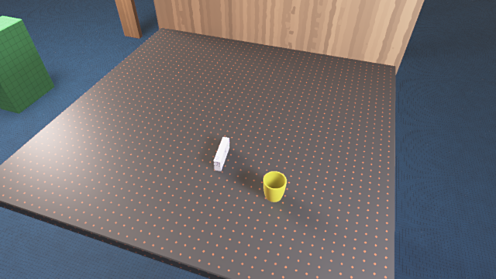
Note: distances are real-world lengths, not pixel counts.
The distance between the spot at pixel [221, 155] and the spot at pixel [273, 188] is 15 centimetres.
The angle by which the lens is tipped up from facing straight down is 46°.
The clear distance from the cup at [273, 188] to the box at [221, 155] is 11 centimetres.
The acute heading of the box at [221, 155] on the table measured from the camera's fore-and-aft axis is 12°.
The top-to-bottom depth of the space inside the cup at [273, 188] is 5 centimetres.
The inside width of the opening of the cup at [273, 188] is 4 centimetres.
